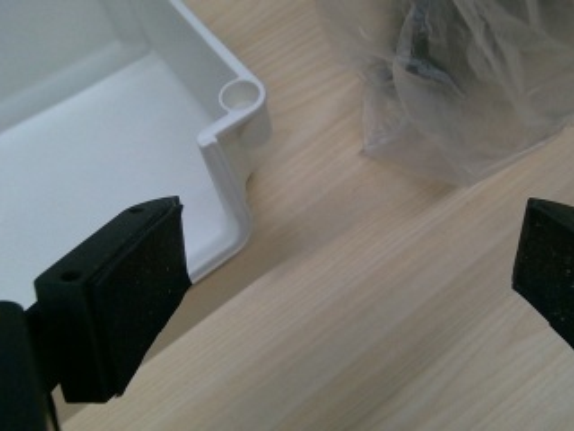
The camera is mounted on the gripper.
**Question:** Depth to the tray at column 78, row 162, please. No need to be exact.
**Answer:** I'd say 0.26 meters.

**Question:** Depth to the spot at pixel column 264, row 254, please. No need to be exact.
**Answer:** I'd say 0.22 meters.

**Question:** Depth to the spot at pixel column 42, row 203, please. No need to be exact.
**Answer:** I'd say 0.25 meters.

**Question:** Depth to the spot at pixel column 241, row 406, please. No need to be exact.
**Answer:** I'd say 0.18 meters.

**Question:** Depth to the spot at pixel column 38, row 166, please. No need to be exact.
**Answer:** I'd say 0.26 meters.

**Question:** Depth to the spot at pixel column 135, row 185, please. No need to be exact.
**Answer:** I'd say 0.24 meters.

